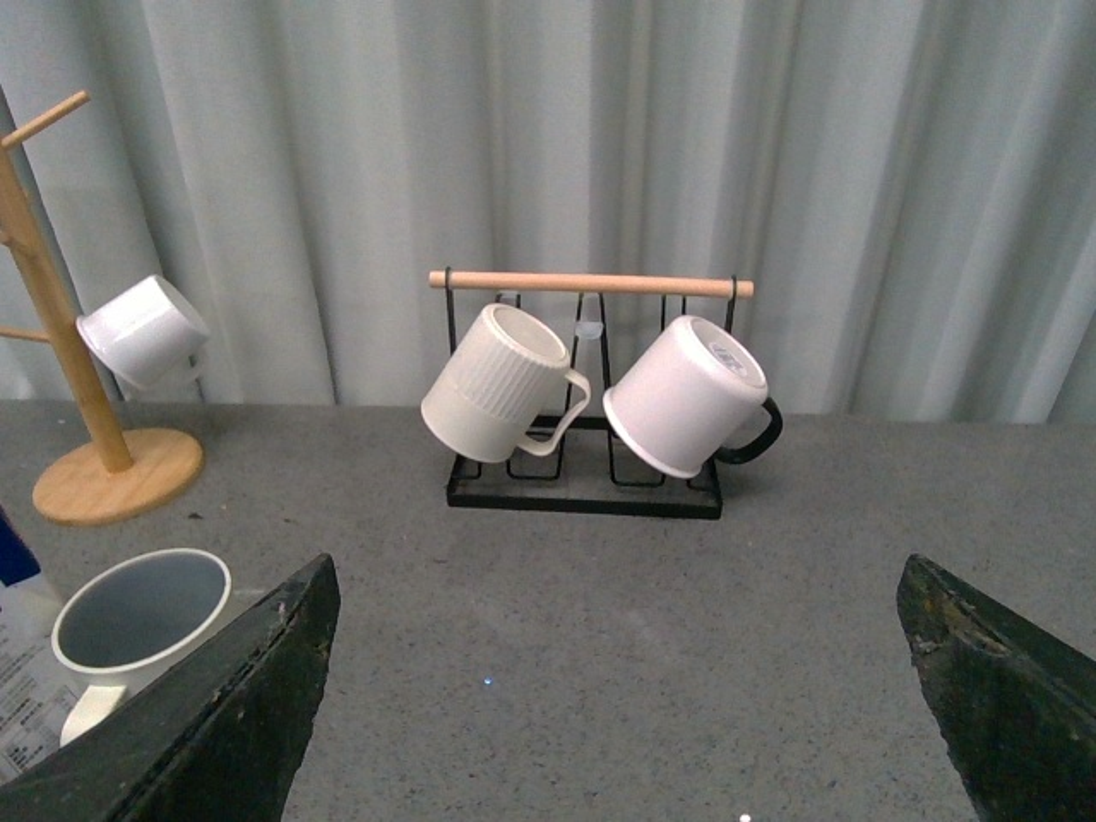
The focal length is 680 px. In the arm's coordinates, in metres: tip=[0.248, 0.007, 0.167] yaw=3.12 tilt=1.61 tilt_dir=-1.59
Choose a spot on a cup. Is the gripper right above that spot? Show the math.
Cup: pixel (500, 377)
Spot straight below the gripper: below the image
Gap right in the image ≈ -0.048 m
Gap up in the image ≈ 0.362 m
Image right, in the arm's axes = (cos(yaw), sin(yaw)) = (cos(3.12), sin(3.12)) = (-1.000, 0.022)
Image up, in the arm's axes = (-sin(yaw), cos(yaw)) = (-0.022, -1.000)
Move = gap right · image right + gap up · image up = -0.048 · (-1.000, 0.022) + 0.362 · (-0.022, -1.000) = (0.040, -0.363) m
New position = tip + move = (0.248, 0.007) + (0.040, -0.363) = (0.288, -0.356) m
Length of the move = √(0.040² + (-0.363)²) = 0.365 m
Lined up (within 0.02 m)? 0.365 ≥ 0.02, so no
